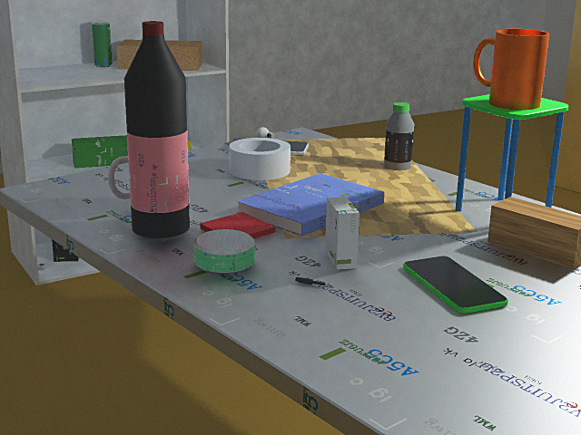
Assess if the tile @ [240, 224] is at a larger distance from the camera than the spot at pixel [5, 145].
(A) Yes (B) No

B

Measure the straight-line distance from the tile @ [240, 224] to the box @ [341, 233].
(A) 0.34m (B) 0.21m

B

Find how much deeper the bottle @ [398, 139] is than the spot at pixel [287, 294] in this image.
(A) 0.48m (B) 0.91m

A

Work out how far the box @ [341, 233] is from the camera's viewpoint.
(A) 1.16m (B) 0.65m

A

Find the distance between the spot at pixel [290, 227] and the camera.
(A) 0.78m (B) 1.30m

B

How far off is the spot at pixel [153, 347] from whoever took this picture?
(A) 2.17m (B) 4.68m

A

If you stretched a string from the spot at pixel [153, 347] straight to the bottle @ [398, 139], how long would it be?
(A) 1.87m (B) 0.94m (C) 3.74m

B

